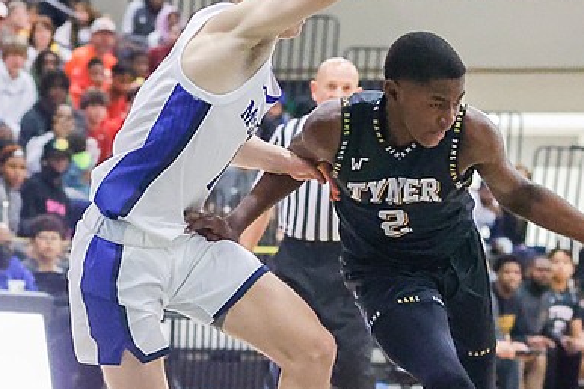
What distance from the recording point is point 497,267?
1617 centimetres

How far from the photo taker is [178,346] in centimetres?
1619

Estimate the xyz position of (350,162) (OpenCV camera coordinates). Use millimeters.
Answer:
(186, -102, 5973)

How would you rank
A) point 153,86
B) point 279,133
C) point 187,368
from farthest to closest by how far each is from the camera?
point 187,368, point 279,133, point 153,86

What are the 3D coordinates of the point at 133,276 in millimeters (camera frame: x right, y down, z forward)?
(-455, 236, 5461)

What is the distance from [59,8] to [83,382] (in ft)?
20.1

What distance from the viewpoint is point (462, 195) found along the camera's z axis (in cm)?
619

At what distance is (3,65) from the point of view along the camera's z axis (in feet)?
51.5

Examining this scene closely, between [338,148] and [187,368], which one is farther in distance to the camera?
[187,368]

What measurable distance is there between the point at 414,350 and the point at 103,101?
1056cm

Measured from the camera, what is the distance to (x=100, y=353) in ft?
17.9

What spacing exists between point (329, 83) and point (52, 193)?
613cm

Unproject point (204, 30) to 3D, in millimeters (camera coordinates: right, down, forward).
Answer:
(-247, -462, 5371)

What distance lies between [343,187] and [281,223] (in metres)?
3.01

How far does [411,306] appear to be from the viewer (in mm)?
5976

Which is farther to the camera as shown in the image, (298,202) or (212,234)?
(298,202)

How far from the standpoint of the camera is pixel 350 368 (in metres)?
9.24

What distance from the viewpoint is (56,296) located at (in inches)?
506

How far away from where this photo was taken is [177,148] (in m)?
5.39

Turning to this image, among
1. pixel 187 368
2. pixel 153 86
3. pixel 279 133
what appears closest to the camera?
pixel 153 86

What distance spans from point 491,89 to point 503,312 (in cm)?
774

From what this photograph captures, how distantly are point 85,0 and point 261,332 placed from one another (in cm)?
1343
